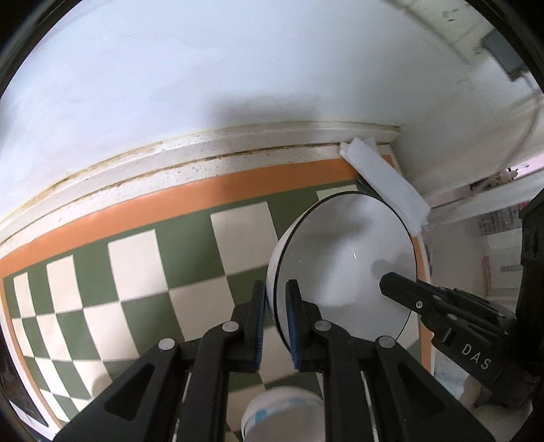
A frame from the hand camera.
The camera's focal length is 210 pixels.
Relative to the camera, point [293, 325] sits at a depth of 8.2 centimetres.
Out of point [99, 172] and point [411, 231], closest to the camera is point [99, 172].
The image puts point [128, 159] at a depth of 18.8 centimetres.
